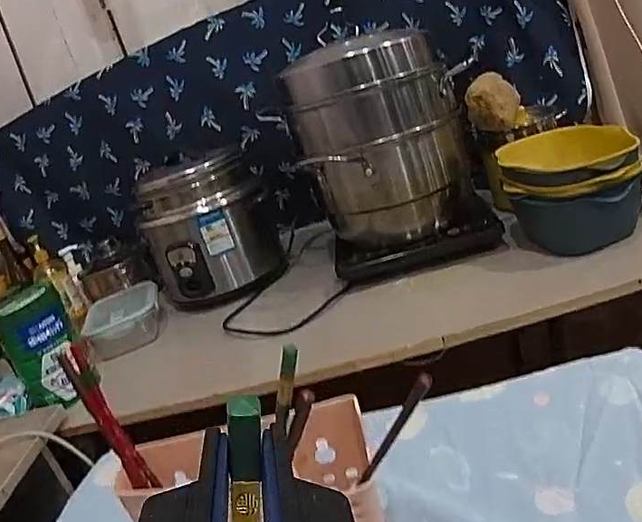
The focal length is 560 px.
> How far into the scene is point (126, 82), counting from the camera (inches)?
45.2 in
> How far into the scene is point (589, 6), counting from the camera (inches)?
36.9 in
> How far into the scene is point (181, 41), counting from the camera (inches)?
43.9 in
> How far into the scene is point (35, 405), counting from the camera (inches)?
31.4 in
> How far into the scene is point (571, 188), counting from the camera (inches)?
27.8 in
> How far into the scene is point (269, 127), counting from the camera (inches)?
46.7 in
